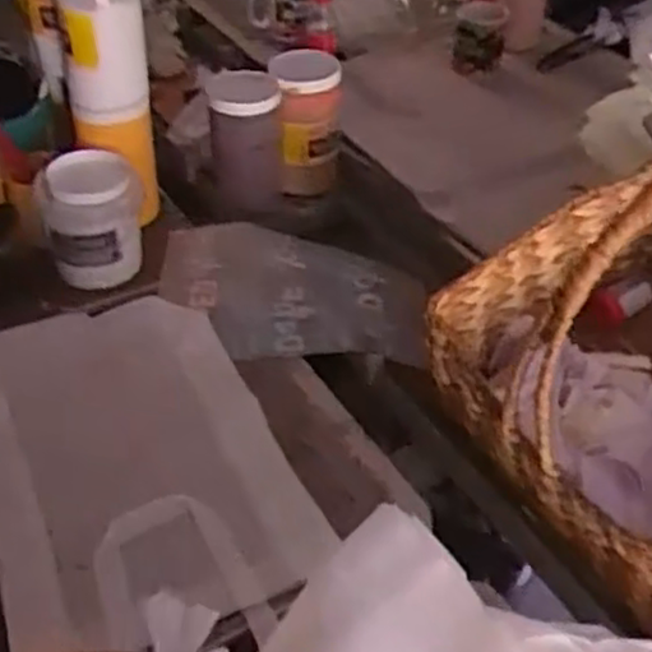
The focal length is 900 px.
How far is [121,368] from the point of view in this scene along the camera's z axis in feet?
3.156

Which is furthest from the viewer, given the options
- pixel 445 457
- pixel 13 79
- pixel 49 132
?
pixel 49 132

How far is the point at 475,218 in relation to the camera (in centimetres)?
134.7

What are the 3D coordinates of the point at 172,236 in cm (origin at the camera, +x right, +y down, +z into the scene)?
(-19.4, -11.3, 113.0)

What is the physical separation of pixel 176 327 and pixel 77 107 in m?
0.282

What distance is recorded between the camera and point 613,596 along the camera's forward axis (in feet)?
2.610

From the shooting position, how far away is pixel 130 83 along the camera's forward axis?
3.460 feet

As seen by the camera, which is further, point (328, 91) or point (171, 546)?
point (328, 91)

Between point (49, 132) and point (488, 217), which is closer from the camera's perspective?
point (49, 132)

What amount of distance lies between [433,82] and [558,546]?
83.2 cm

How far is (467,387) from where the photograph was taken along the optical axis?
33.49 inches

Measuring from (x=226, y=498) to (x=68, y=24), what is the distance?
1.792 ft

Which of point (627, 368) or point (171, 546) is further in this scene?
point (627, 368)

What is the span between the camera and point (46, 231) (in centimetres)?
102.8

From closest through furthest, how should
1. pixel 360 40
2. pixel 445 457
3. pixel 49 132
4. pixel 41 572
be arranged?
pixel 41 572, pixel 445 457, pixel 49 132, pixel 360 40

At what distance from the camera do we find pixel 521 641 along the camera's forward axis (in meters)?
0.483

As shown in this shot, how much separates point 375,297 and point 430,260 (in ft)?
0.521

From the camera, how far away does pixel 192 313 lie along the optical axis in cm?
104.0

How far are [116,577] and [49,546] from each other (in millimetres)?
68

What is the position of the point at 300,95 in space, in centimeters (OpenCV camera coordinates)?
(-3.3, -29.9, 116.6)

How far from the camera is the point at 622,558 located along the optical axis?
2.399 feet

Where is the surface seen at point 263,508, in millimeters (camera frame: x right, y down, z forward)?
(-59, 171, 838)

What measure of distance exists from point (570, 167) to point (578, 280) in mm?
669
